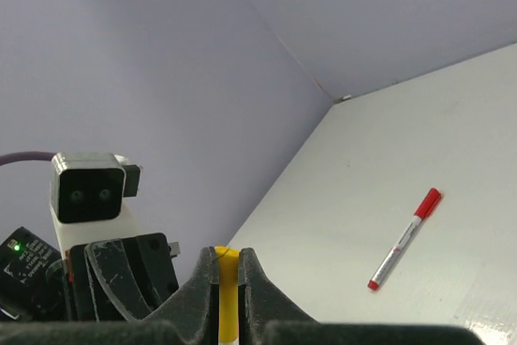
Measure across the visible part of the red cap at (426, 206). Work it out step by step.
Real size: about 3.9 cm
Endpoints: (419, 218), (437, 190)
Apparent size = sqrt((437 - 419)^2 + (218 - 190)^2) = 33 px
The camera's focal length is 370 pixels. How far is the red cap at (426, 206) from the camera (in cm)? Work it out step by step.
Distance = focal length * real size / apparent size = 370 * 3.9 / 33 = 43.7 cm
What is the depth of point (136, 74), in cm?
75.1
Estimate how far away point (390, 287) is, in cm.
39.3
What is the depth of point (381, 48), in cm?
71.1
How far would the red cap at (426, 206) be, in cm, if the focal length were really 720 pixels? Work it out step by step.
Distance = focal length * real size / apparent size = 720 * 3.9 / 33 = 85.1 cm
